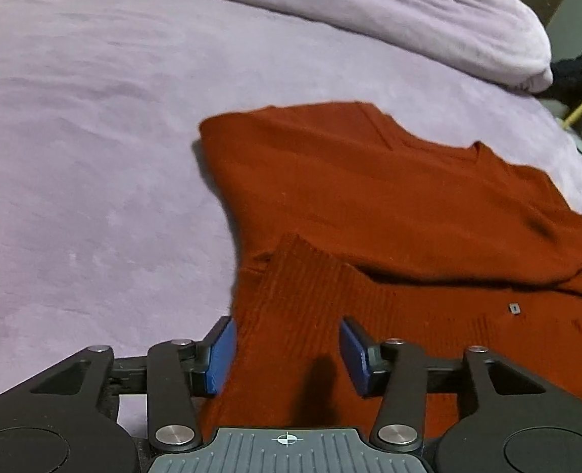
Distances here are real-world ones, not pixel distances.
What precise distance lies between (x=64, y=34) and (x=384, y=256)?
0.454 metres

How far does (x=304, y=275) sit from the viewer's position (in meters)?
0.206

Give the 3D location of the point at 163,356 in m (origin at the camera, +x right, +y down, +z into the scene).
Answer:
(-0.034, 0.032, 0.095)

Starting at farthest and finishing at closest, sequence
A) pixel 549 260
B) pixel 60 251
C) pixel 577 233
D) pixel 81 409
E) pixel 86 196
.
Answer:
pixel 577 233 > pixel 549 260 > pixel 86 196 > pixel 60 251 > pixel 81 409

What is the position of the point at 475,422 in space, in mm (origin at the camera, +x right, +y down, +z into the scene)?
(36, 36, 61)

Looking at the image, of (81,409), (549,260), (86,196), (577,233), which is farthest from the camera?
(577,233)

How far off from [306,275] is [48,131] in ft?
0.769

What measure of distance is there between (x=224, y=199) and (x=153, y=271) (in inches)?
3.09

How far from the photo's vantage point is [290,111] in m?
0.341

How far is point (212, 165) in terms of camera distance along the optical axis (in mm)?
272

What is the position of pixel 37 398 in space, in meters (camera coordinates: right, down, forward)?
(-0.054, 0.035, 0.063)

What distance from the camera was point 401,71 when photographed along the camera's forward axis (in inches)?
22.72

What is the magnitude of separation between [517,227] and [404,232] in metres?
0.180

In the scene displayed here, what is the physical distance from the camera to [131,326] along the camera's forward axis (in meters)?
0.182

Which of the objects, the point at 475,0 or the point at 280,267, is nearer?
the point at 280,267

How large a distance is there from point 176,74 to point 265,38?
0.643 feet

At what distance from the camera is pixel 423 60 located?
2.181ft

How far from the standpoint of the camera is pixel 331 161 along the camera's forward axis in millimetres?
297

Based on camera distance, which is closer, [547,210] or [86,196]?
[86,196]

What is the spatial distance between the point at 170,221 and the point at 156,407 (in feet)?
0.589

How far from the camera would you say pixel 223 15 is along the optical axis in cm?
51.9

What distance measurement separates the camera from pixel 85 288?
0.610 ft

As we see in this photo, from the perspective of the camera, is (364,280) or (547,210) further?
(547,210)
